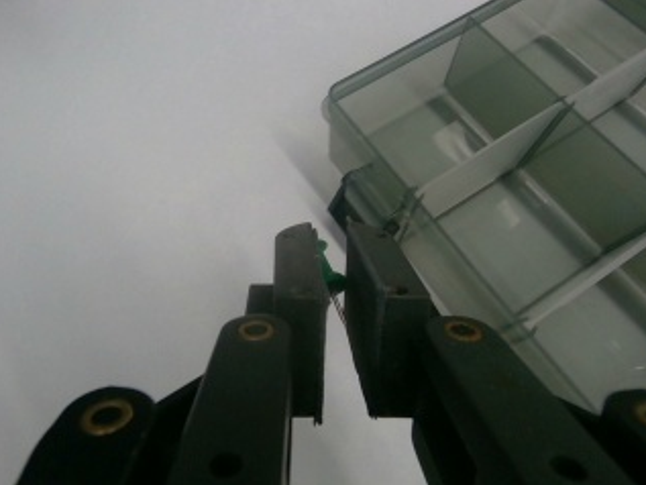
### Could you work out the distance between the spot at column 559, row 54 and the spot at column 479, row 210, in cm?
9.4 centimeters

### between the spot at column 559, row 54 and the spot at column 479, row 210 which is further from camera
The spot at column 559, row 54

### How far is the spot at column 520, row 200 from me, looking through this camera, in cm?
18.3 centimeters

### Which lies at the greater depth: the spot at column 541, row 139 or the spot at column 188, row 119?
The spot at column 188, row 119

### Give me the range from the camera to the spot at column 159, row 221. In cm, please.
17.7 centimeters

